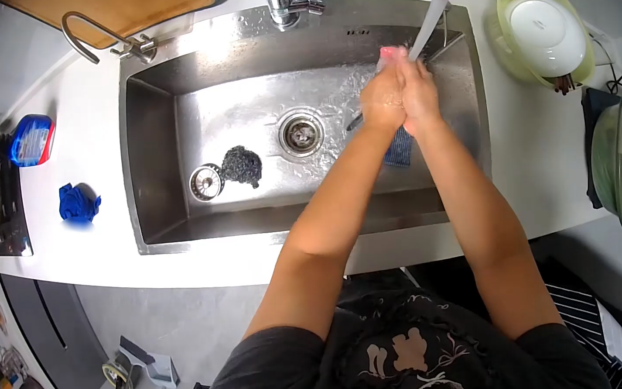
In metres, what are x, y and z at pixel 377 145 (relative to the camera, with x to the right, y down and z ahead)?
(0.082, -0.062, 0.326)

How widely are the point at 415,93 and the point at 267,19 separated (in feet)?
1.002

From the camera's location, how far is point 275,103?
25.28 inches

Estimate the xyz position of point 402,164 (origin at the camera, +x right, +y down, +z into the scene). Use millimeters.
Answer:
(234, -78, 655)

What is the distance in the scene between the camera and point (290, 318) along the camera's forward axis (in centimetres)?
22.5

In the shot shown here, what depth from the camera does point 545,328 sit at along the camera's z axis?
15.7cm

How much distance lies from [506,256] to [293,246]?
0.785 feet

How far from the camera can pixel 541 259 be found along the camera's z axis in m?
0.683

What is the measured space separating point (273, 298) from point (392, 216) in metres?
0.424

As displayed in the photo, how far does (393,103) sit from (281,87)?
38.5 cm

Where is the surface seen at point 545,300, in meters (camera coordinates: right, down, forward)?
(0.246, 0.112, 0.185)

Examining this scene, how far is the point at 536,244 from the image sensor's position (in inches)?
27.97

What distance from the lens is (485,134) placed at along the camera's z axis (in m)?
0.432

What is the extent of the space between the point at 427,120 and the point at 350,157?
112 millimetres

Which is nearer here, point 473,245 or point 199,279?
point 473,245

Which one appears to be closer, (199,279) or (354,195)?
(354,195)

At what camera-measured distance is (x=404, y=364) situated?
23.2cm

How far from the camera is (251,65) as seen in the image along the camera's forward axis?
568 millimetres

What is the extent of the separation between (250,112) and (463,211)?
54.3 cm

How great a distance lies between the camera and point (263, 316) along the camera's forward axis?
23.2 cm
